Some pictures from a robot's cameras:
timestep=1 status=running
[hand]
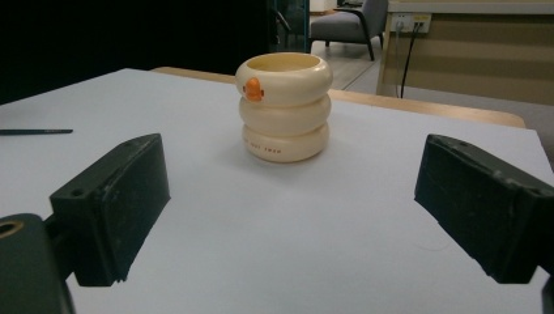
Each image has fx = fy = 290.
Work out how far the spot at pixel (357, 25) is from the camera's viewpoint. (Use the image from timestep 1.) around 306.5 centimeters
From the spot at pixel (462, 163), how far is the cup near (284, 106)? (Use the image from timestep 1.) around 20.7 centimeters
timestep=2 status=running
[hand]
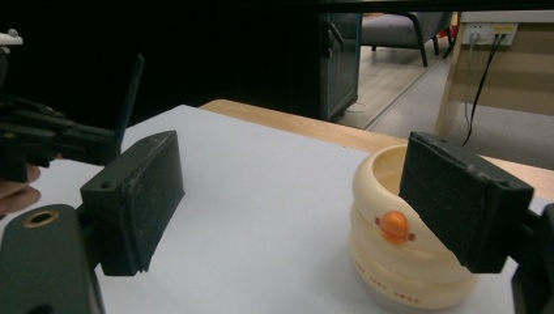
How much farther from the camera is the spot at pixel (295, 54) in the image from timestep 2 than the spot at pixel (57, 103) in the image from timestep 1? 96.1 centimeters
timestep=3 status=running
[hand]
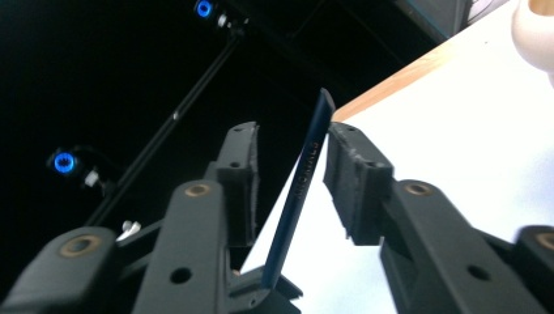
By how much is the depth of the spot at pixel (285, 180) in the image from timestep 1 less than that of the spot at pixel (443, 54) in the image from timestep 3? 12.9 centimeters
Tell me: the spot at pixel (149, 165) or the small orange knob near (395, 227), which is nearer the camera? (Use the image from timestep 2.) the spot at pixel (149, 165)
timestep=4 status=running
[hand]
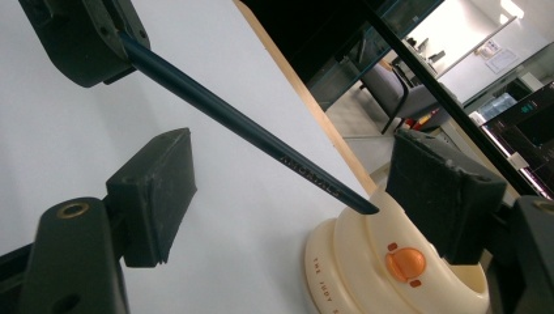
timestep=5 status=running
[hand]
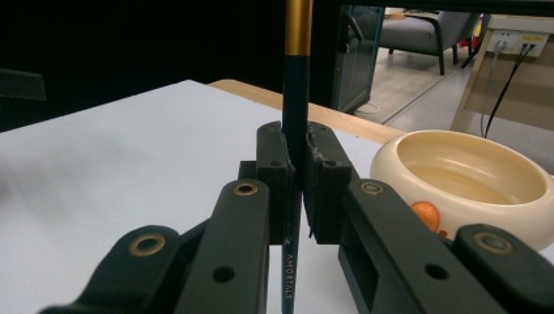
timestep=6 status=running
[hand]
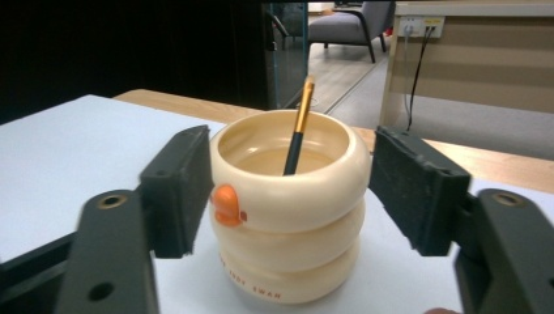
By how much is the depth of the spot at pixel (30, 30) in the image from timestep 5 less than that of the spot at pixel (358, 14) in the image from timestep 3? 48.3 centimeters
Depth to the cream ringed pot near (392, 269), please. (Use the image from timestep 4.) around 16.5 centimeters
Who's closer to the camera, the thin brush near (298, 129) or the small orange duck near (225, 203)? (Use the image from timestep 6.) the small orange duck
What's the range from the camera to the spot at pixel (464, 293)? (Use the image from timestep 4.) around 16.3 centimeters
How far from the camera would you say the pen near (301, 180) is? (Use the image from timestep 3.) around 9.4 centimeters
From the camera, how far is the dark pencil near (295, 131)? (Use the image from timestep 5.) around 9.7 centimeters
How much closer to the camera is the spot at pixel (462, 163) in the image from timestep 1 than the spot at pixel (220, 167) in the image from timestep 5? 26.3 centimeters
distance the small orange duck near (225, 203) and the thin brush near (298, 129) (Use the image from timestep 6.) around 7.6 centimeters
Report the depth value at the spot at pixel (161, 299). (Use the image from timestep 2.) around 24.8 centimeters
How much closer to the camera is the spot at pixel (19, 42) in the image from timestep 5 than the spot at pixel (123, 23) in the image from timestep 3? 42.8 centimeters
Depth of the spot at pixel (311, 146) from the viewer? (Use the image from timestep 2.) around 44.6 centimeters
